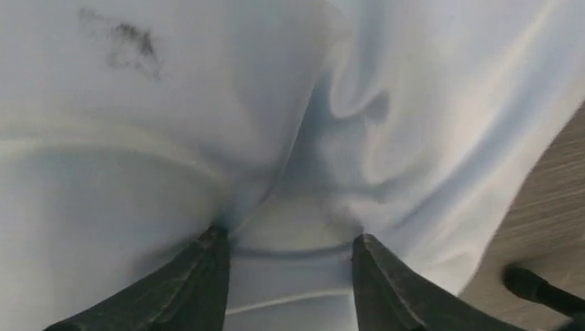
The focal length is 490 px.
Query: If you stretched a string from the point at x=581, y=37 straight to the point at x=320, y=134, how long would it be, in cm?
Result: Approximately 8.5 cm.
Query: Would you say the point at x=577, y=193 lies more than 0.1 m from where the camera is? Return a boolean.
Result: True
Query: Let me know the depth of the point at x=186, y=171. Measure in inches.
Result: Roughly 5.7 in.
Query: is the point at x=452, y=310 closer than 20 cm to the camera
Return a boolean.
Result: True
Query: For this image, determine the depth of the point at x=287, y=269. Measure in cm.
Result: Estimated at 15.7 cm.
